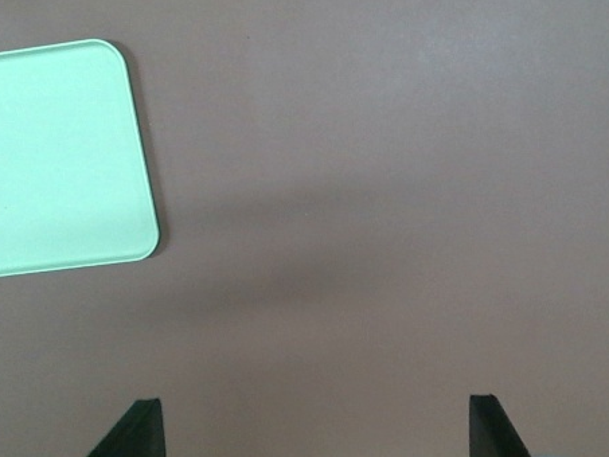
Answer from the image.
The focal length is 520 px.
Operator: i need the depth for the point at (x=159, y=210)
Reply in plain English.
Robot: 658mm.
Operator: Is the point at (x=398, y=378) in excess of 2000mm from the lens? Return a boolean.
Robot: False
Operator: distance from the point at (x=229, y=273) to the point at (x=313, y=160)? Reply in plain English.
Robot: That's roughly 179mm.
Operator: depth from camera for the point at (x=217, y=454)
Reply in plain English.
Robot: It's roughly 726mm from the lens.
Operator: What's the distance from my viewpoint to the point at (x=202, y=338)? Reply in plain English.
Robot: Depth: 690mm.
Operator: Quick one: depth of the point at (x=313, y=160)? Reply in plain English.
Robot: 618mm.
